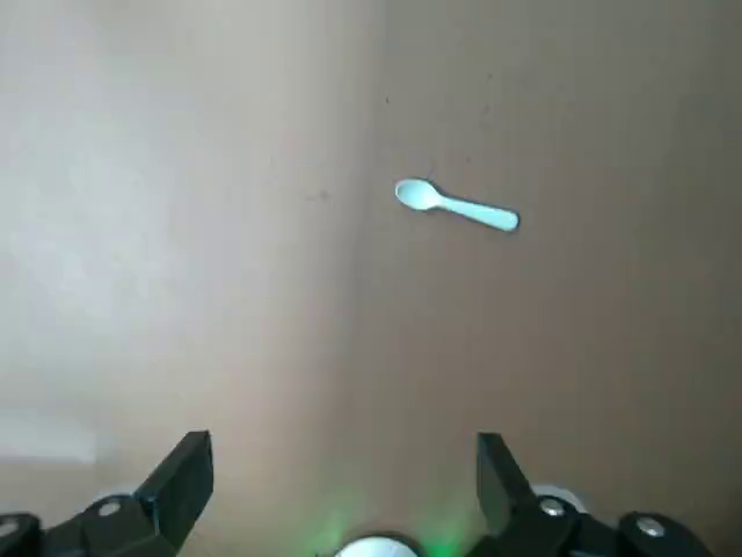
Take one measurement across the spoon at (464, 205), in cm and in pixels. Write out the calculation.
Physical span: about 15.8 cm
Endpoints: (395, 188), (518, 218)
Span in the image = sqrt((518 - 395)^2 + (218 - 188)^2) = 127 px
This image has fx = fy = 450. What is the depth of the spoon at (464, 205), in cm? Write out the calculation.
Depth = focal length * physical span / span in the image = 450 * 15.8 / 127 = 56.0 cm
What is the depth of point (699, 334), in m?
0.597
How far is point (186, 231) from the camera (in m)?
0.570
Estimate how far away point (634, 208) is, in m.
0.555
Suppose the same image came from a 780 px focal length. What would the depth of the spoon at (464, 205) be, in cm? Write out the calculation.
Depth = focal length * physical span / span in the image = 780 * 15.8 / 127 = 97.0 cm
